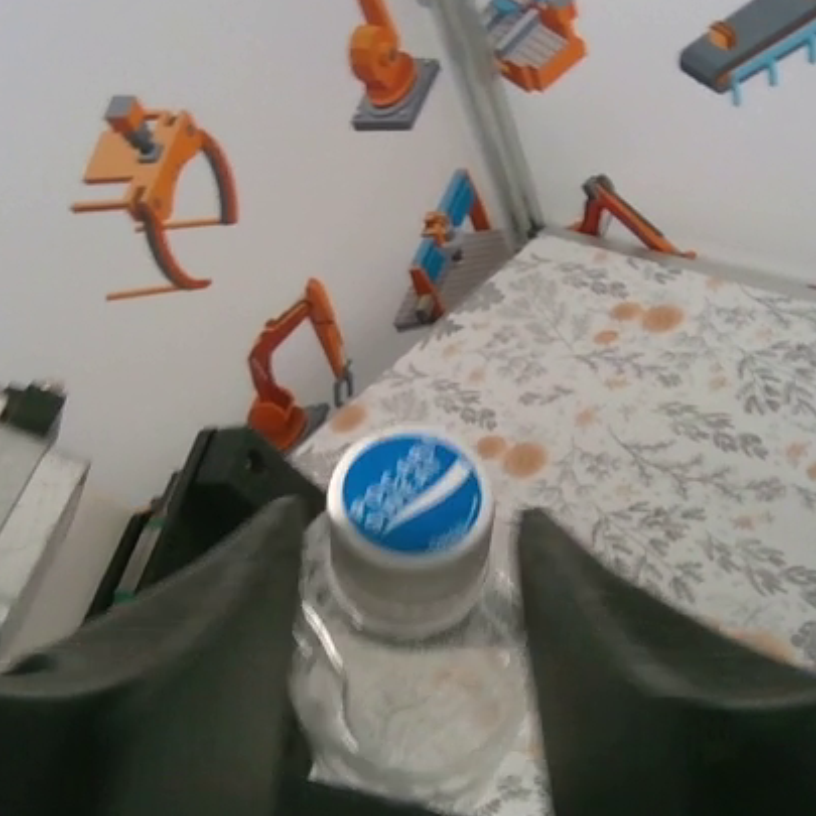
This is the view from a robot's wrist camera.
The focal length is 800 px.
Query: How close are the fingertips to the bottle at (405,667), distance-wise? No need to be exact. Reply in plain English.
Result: The distance from the fingertips to the bottle at (405,667) is 3 cm.
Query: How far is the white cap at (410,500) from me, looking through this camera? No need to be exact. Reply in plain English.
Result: The depth at the white cap at (410,500) is 14 cm.
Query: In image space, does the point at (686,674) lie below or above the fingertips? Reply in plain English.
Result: In the 2D image, the point at (686,674) is below the fingertips.
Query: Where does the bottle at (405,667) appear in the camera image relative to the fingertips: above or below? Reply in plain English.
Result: In the camera image, the bottle at (405,667) is below the fingertips.
